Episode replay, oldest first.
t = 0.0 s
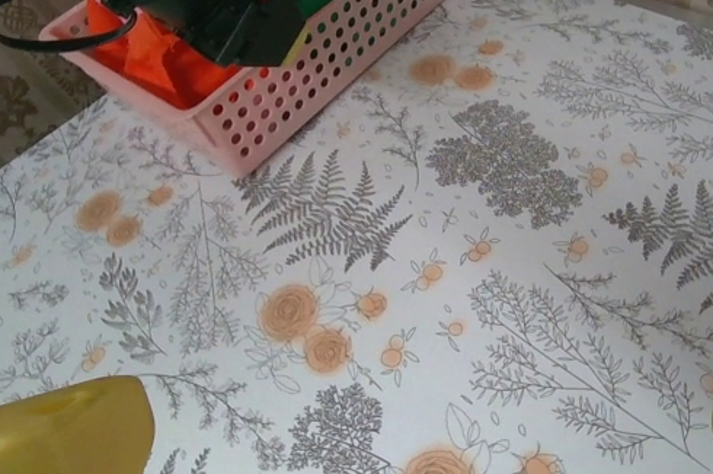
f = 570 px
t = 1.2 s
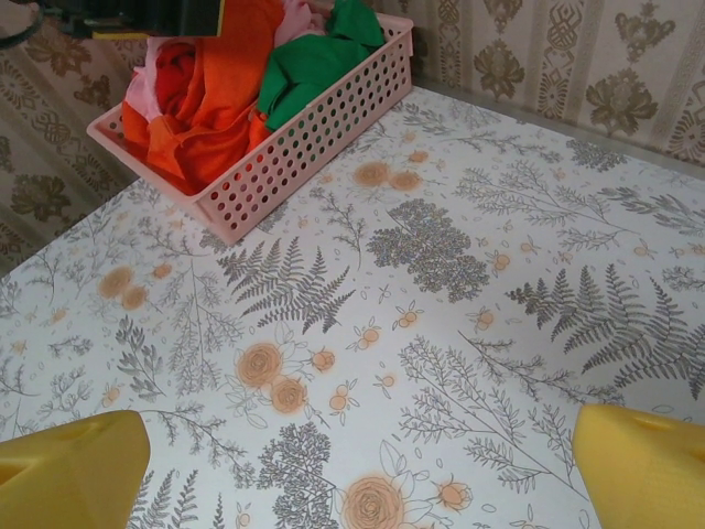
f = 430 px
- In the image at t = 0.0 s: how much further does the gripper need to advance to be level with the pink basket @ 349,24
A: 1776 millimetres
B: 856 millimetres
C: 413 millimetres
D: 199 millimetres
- C
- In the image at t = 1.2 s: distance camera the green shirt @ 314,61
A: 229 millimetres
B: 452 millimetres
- B
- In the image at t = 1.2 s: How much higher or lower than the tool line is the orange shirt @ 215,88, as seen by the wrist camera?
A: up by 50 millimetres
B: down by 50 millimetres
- A
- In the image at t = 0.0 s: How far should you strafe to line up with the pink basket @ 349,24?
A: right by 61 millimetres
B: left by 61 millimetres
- B
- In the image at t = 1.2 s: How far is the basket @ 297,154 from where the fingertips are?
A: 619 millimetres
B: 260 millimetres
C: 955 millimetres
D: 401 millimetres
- D
